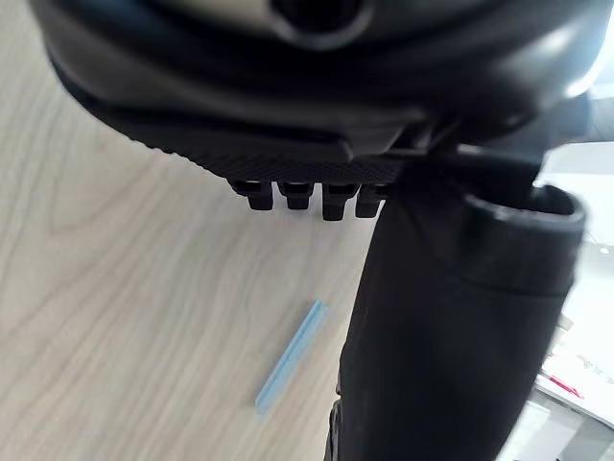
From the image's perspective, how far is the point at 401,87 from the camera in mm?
46

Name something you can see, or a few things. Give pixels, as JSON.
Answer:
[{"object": "small light-blue strip", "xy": [288, 357]}]

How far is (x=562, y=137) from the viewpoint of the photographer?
47 millimetres

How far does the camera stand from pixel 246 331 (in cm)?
22.9

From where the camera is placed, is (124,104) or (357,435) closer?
(124,104)

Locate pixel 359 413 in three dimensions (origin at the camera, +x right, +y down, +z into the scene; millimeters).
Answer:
(9, 39, 67)

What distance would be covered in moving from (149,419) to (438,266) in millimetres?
258

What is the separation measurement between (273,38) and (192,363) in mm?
235

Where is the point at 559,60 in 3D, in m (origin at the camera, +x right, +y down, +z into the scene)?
(0.034, -0.026, 0.040)

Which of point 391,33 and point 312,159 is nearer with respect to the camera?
point 391,33

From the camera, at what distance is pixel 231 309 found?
22.1 cm

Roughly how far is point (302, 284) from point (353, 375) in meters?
0.168

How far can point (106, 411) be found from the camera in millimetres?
205

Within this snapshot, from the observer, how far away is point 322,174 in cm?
7.6

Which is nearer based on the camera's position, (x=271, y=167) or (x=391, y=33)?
(x=391, y=33)

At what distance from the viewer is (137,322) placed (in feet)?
0.654

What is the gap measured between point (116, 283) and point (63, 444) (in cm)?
12.5

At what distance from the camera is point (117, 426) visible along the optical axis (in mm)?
209
